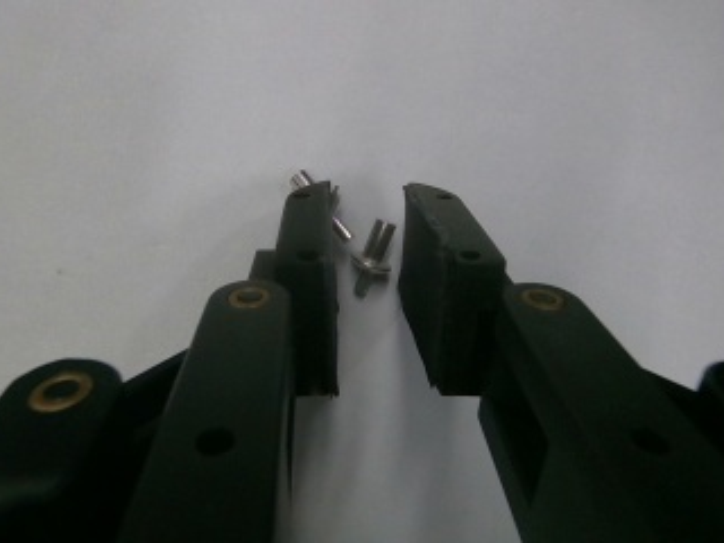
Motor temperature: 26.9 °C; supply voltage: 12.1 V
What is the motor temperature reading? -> 26.9 °C
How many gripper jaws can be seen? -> Two jaws.
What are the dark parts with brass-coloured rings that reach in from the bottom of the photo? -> They are the fingers of the gripper.
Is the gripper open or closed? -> The gripper is open, with a gap between its jaws.
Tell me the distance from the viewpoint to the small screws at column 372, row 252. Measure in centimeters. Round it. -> 11 cm
